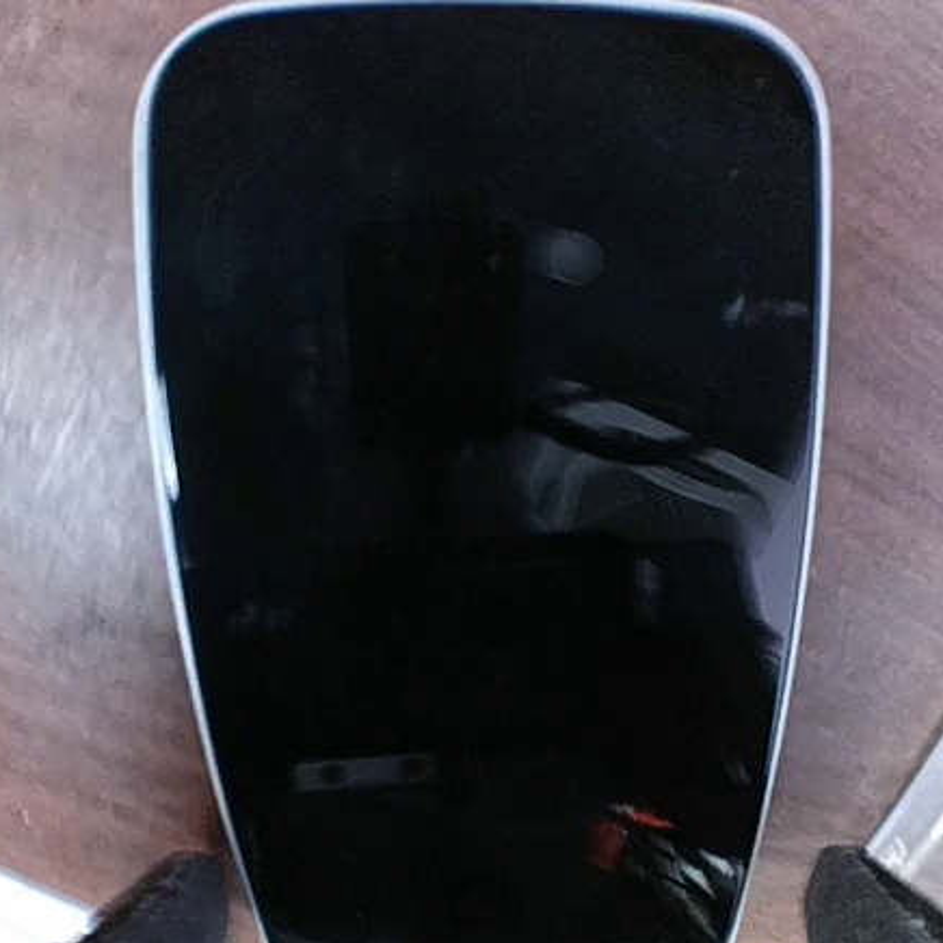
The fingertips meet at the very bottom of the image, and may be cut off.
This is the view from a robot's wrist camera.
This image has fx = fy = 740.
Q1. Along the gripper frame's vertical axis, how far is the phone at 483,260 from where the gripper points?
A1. up 8 cm

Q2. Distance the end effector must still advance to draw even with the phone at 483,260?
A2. 1 cm

